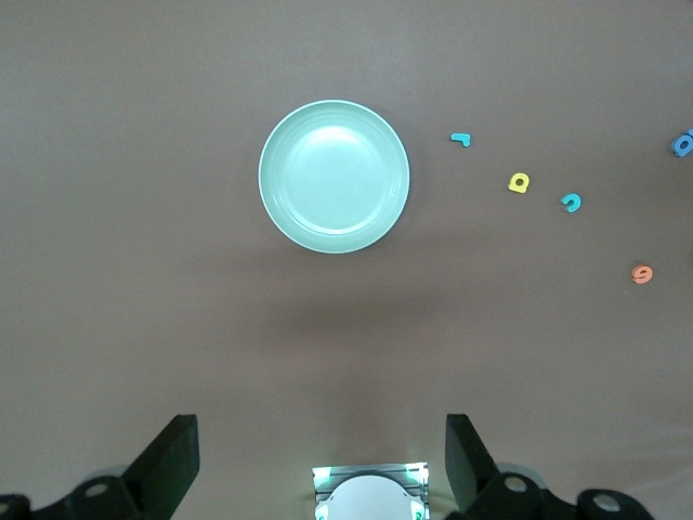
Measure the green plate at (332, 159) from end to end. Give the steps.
True span ≈ 19.7 cm
Edges: (334, 100), (334, 252)
Span in pixels = 252 - 100 = 152 px
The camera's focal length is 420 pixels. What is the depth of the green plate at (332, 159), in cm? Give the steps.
Distance = focal length * true span / span in pixels = 420 * 19.7 / 152 = 54.4 cm
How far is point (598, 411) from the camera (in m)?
0.667
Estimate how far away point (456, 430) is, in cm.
13.6
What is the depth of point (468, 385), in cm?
65.6
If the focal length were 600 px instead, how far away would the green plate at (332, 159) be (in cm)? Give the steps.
Distance = focal length * true span / span in pixels = 600 * 19.7 / 152 = 77.8 cm
